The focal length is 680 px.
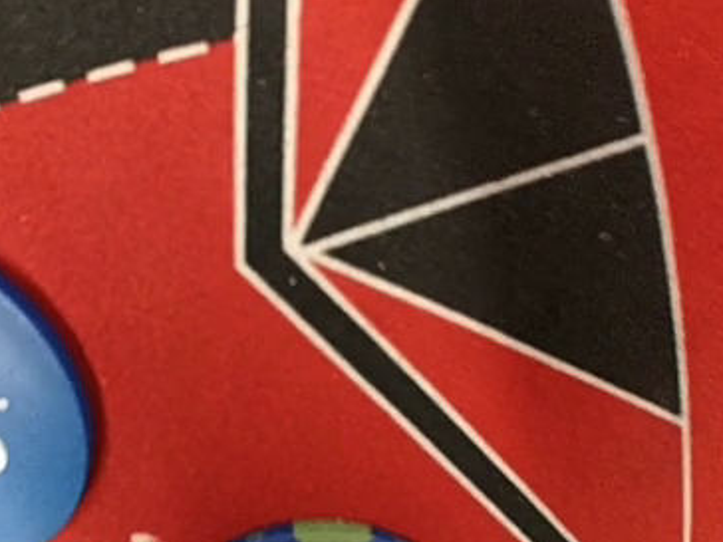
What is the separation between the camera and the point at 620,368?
3.21 inches

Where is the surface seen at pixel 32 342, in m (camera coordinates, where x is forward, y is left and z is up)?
(0.068, 0.036, -0.007)

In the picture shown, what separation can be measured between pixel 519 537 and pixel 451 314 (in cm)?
3.7

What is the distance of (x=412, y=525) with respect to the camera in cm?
8.6

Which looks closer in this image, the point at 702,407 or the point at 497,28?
the point at 497,28

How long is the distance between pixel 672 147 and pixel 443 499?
52mm

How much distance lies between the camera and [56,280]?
69 mm

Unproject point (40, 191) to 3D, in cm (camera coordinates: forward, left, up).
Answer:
(6.5, 3.3, 0.9)

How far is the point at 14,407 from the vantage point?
69 millimetres

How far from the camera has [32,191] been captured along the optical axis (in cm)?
6.5

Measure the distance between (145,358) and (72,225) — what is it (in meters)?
0.017

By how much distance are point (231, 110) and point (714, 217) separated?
2.28 inches

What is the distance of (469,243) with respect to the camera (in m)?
0.073

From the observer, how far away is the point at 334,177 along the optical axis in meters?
0.069

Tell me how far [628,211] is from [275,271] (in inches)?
1.61

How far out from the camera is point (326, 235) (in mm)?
71

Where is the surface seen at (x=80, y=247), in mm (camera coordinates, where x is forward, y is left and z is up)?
(68, 30, 3)

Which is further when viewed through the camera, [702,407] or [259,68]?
[702,407]

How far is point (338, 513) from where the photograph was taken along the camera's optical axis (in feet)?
0.275
